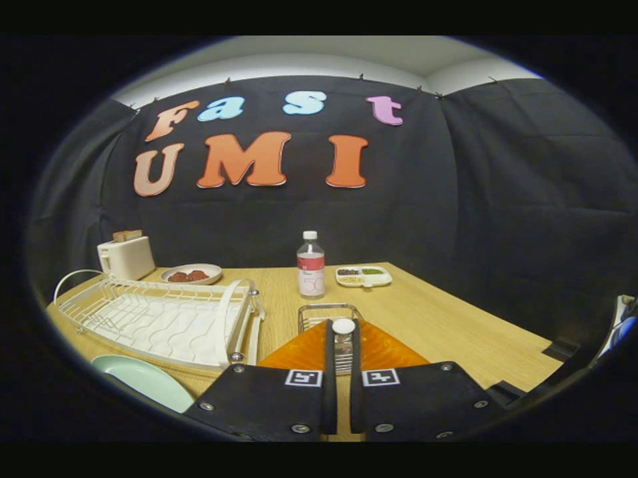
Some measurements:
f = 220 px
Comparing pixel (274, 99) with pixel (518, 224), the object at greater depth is pixel (274, 99).
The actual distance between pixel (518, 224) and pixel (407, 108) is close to 753 millimetres.
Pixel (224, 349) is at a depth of 154 millimetres.
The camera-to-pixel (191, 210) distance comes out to 728 millimetres.
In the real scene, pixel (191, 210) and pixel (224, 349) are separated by 741 millimetres, point to point.
